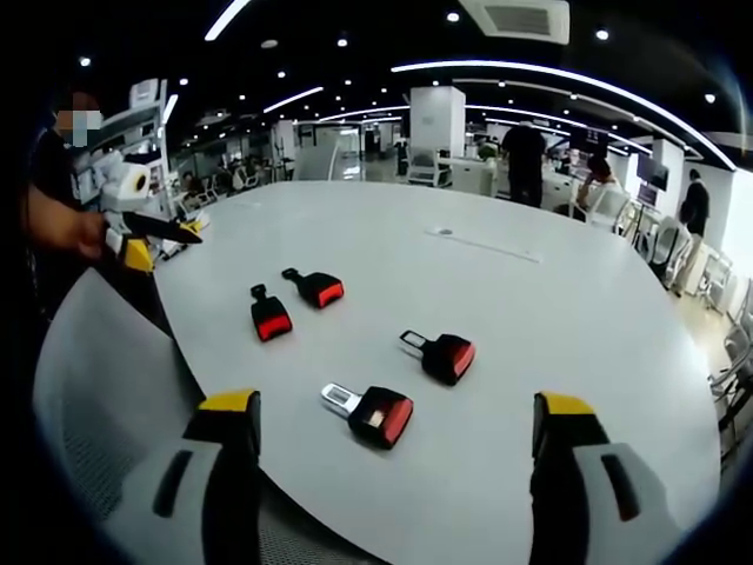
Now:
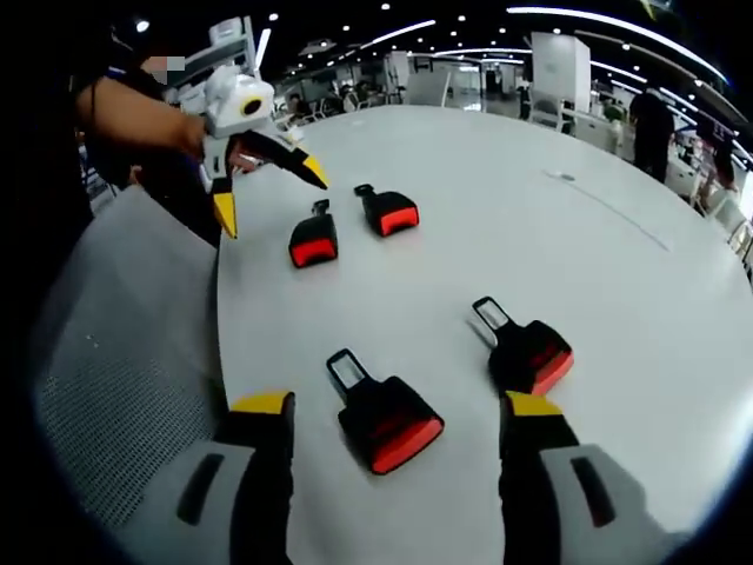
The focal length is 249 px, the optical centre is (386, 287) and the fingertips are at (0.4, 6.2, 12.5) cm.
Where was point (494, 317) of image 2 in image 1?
[416, 340]
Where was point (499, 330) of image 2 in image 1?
[422, 346]
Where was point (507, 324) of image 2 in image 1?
[425, 342]
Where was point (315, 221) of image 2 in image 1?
[265, 304]
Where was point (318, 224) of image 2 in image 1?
[268, 306]
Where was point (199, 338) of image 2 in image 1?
[184, 403]
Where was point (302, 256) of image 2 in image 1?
[266, 331]
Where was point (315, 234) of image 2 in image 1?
[271, 314]
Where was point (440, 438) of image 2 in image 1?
[413, 413]
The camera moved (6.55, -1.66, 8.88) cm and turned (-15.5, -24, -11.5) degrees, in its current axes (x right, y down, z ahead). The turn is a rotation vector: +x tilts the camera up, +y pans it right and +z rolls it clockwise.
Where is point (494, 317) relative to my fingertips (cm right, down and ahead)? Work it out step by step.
Same point in image 1: (416, 340)
Lens distortion: too large to triangulate
Estimated depth ≈ 18.1 cm
Right of the camera ≈ 8.5 cm
Down from the camera ≈ 2.4 cm
From the fingertips = (right, down, depth) − fingertips = (8.5, 2.4, 18.1) − (0.4, 6.2, 12.5) = (8.1, -3.8, 5.6) cm
Between the fingers? no
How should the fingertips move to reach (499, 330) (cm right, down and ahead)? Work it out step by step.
Same point in image 1: (422, 346)
Lens distortion: too large to triangulate
Estimated depth ≈ 16.2 cm
Right of the camera ≈ 8.1 cm
Down from the camera ≈ 3.1 cm
From the fingertips = (right, down, depth) − fingertips = (8.1, 3.1, 16.2) − (0.4, 6.2, 12.5) = (7.7, -3.1, 3.7) cm
Between the fingers? no
